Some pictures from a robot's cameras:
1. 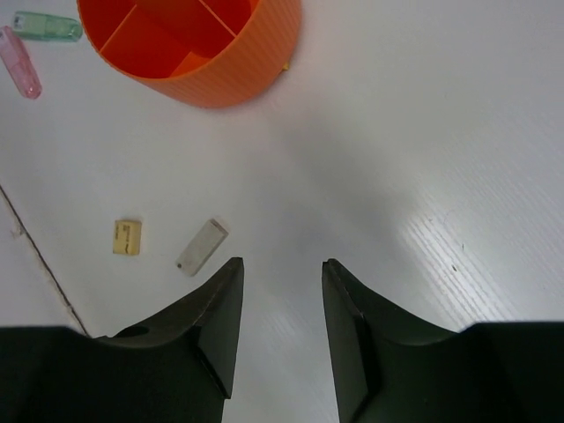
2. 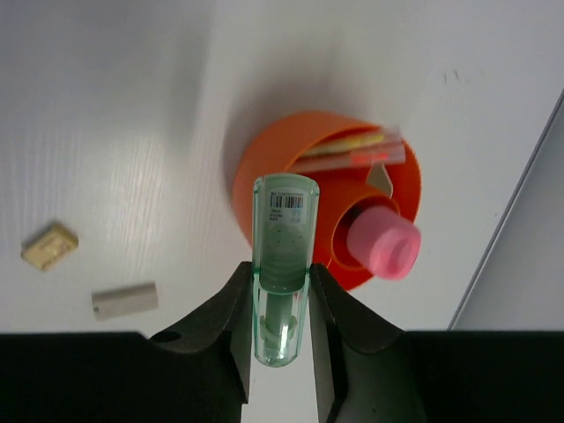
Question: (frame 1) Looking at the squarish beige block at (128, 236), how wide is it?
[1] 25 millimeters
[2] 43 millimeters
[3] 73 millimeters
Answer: 1

